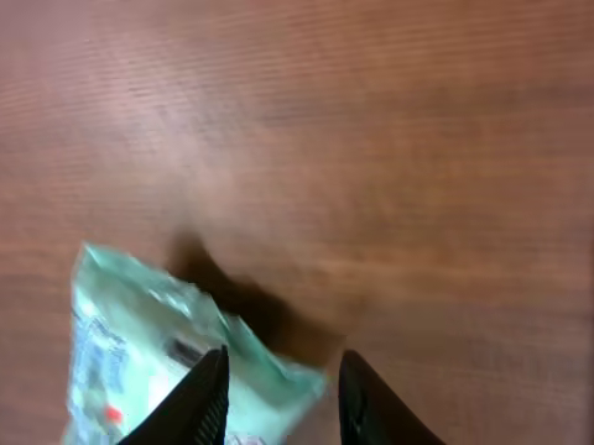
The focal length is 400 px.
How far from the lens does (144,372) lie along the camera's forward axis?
0.11 meters

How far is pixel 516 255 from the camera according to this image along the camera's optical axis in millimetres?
108

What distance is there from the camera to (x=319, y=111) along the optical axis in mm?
117

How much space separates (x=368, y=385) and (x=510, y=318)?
0.191ft

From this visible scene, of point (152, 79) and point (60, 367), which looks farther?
point (60, 367)

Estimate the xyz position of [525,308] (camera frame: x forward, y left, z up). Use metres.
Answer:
(0.109, -0.061, -0.023)

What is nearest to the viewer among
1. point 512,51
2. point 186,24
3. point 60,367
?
point 512,51

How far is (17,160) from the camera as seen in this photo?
0.15m

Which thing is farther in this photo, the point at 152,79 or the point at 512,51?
the point at 152,79

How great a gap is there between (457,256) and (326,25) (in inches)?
2.93

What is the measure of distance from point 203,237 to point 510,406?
105 millimetres

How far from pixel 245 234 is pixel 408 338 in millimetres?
59

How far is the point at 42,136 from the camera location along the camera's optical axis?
149 millimetres

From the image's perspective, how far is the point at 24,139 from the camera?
152mm

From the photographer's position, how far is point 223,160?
12.9 cm

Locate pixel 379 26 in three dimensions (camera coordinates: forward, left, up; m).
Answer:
(0.109, -0.022, 0.053)

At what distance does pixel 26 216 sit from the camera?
0.520ft

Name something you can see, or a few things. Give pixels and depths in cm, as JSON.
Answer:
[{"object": "packet", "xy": [140, 360], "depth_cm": 11.0}]
